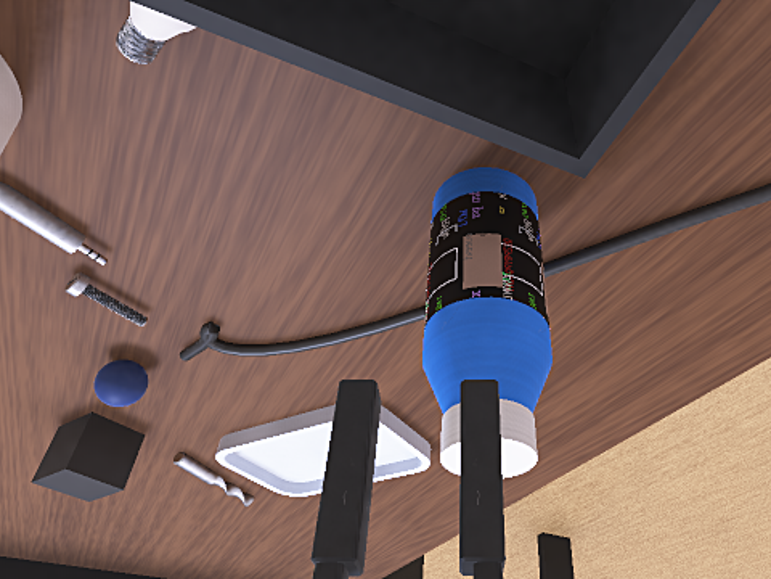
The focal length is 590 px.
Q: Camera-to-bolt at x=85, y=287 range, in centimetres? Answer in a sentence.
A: The camera sees the bolt at x=85, y=287 at a depth of 28.5 centimeters.
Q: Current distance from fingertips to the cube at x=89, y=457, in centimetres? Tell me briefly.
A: Distance from the fingertips to the cube at x=89, y=457: 36.3 centimeters.
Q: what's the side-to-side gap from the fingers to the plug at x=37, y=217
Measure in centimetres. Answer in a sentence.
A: Compared with the fingertips, the plug at x=37, y=217 sits off to the side by 17.3 centimeters to the left.
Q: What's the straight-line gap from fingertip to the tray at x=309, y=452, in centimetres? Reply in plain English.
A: Straight-line range from the fingertips to the tray at x=309, y=452: 34.4 centimeters.
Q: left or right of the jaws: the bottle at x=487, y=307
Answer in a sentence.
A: To center on the bottle at x=487, y=307, the arm must translate right.
